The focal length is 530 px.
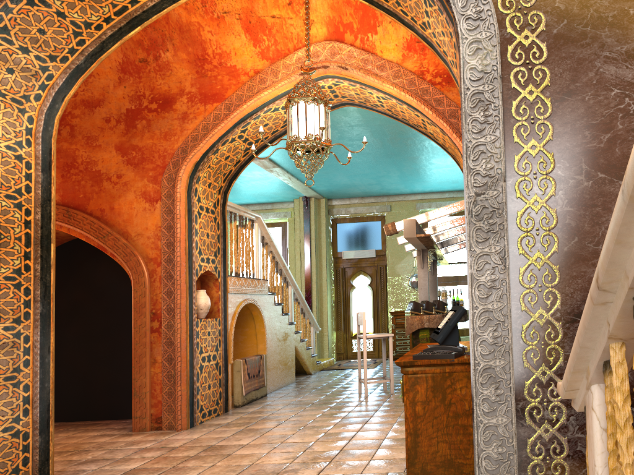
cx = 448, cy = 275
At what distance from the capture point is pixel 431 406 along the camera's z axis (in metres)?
3.26

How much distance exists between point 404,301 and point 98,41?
10329 mm

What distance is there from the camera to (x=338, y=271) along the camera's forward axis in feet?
47.7

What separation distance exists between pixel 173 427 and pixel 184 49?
4.70 metres

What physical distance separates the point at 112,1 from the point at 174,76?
2613 mm

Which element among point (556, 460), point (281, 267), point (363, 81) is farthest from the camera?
point (281, 267)

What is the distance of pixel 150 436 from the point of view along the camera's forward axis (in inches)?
244

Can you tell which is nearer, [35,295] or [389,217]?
[35,295]

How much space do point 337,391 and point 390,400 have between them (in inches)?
61.2

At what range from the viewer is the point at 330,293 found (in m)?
14.4

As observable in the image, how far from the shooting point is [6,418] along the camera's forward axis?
4.05m

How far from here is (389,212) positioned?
14411mm

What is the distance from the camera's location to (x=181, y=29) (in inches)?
254

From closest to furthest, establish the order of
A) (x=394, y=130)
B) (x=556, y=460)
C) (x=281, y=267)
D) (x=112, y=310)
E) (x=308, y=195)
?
1. (x=556, y=460)
2. (x=112, y=310)
3. (x=394, y=130)
4. (x=281, y=267)
5. (x=308, y=195)

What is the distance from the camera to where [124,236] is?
22.0 ft

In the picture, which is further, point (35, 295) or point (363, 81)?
point (363, 81)

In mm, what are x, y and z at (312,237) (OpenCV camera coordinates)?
(-3484, -1007, 13934)

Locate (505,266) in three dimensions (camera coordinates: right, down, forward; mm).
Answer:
(361, -53, 3110)

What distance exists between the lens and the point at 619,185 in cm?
318

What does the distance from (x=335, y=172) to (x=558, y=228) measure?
30.6 feet

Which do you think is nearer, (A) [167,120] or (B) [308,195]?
(A) [167,120]

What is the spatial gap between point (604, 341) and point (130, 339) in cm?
759

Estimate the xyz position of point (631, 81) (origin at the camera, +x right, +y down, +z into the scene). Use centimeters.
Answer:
(112, -118, 321)
